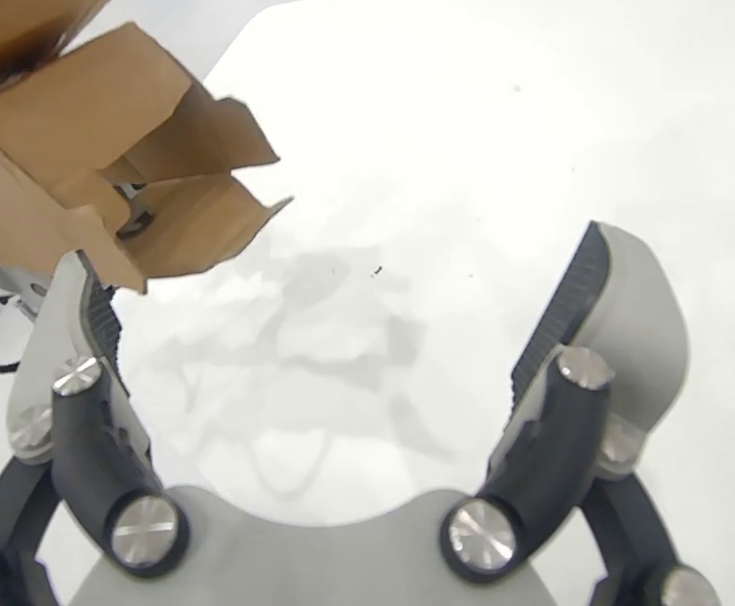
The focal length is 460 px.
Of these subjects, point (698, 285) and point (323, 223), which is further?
point (323, 223)

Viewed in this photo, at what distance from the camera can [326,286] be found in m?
0.405

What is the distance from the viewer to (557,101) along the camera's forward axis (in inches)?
15.13

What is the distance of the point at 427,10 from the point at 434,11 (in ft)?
0.038

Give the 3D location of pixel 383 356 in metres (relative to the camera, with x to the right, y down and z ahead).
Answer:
(0.015, 0.037, 0.358)

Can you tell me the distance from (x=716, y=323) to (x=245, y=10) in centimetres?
277.0

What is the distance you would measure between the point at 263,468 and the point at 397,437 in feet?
0.358

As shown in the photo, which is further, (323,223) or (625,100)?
(323,223)

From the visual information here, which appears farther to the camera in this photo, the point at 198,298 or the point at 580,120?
the point at 198,298

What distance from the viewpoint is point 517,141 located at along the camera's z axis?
1.260 ft

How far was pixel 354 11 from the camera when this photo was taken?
577 mm

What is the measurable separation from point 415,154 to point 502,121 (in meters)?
0.079

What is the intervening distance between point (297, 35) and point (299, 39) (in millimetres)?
14

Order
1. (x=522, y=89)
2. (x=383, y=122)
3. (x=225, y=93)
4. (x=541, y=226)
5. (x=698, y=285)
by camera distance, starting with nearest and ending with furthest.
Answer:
1. (x=698, y=285)
2. (x=541, y=226)
3. (x=522, y=89)
4. (x=383, y=122)
5. (x=225, y=93)

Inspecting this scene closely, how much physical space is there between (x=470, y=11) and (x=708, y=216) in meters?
0.334

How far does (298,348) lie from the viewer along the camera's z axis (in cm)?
39.2

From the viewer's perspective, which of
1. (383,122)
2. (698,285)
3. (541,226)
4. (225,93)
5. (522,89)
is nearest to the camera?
(698,285)

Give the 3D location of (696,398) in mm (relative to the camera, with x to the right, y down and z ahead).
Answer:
(177, 49, 274)

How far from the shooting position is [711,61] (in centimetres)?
34.3

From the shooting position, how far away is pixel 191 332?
0.454 meters

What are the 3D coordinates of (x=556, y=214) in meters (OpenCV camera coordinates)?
(0.140, -0.067, 0.346)

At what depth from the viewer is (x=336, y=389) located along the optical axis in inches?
14.29

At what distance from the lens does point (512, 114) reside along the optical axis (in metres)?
0.398
